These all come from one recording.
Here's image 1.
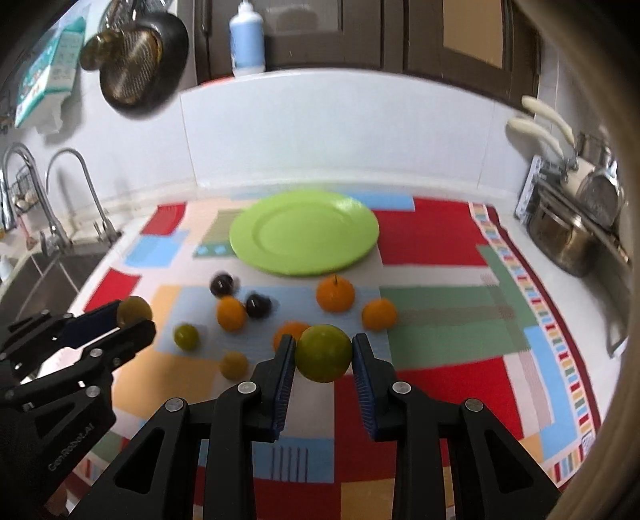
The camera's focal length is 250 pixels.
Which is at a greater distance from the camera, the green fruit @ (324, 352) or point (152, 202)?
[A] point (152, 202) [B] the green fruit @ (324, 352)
A
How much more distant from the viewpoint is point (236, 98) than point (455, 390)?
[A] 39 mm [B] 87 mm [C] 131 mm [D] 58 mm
C
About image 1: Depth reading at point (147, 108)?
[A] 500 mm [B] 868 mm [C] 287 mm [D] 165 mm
C
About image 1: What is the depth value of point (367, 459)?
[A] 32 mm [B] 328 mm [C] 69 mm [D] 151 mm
D
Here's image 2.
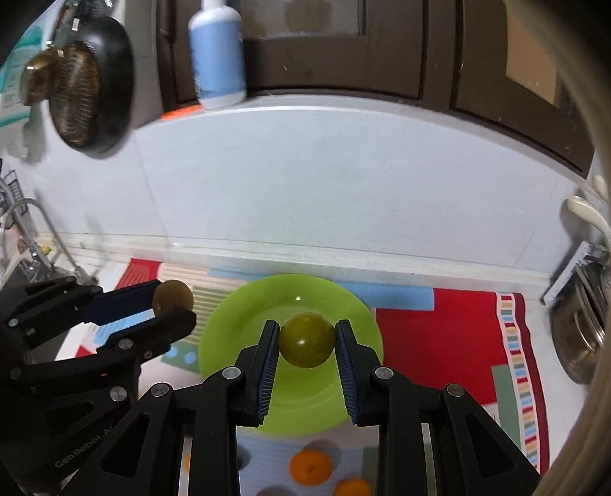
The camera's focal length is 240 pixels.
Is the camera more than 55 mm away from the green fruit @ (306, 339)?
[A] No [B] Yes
B
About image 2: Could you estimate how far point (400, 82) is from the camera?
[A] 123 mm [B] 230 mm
B
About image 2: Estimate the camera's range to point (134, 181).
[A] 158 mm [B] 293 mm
B
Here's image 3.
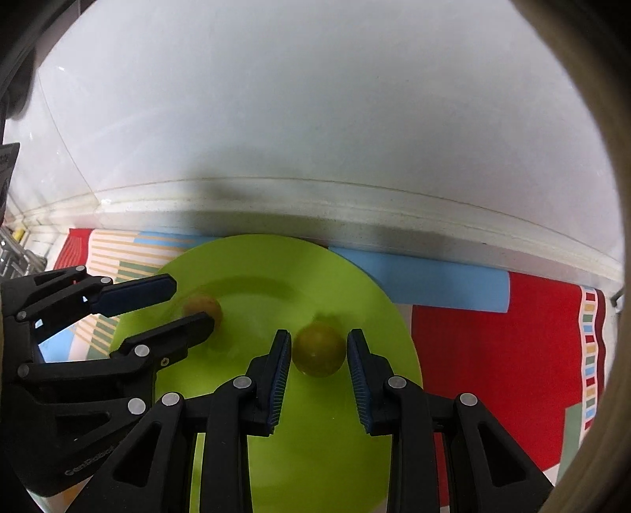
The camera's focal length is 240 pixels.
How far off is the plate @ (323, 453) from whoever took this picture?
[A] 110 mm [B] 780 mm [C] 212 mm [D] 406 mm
A
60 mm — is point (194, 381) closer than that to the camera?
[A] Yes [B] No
B
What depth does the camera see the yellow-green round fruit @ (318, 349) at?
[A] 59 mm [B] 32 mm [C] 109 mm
C
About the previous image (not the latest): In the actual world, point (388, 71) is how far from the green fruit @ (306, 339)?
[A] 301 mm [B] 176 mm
A
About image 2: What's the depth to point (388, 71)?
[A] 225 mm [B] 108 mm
A
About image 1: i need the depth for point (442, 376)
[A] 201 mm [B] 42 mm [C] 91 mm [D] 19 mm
A
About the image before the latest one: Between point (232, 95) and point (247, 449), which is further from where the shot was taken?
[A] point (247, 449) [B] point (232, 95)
B
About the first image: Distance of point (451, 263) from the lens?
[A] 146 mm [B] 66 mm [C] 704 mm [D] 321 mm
D
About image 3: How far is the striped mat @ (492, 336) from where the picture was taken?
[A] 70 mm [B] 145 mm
B
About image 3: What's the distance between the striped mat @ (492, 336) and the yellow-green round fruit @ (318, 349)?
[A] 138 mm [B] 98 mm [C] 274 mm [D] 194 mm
A
